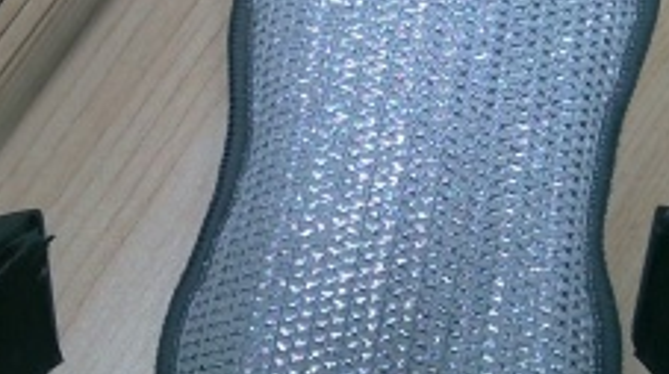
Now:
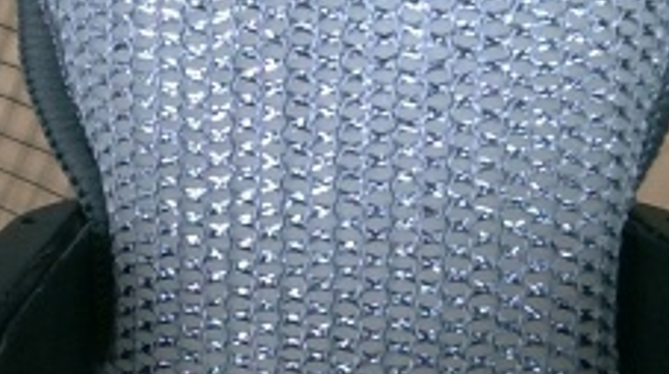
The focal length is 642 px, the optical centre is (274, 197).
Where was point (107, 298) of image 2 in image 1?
moved
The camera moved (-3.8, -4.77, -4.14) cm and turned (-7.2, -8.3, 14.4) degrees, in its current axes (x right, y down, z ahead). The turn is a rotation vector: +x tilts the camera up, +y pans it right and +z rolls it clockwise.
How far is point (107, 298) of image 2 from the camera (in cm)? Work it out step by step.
In image 1: it moved, so can't triangulate
Estimated depth: about 8.3 cm
